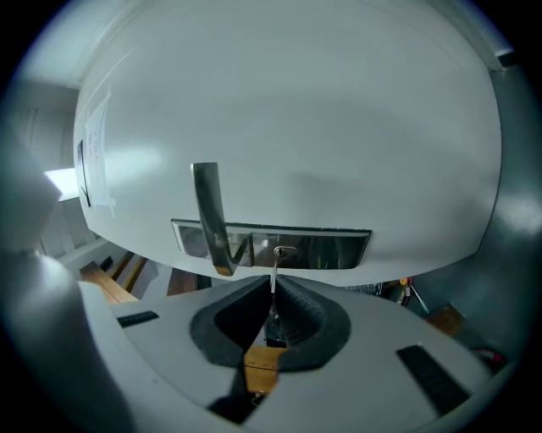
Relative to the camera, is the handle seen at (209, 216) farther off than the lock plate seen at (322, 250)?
No.

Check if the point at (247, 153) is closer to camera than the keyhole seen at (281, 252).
Yes.

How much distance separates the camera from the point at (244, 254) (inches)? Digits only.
8.1

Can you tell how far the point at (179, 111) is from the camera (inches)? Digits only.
5.4

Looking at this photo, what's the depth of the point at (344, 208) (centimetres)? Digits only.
17.2

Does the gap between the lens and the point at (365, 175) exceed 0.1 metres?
Yes.

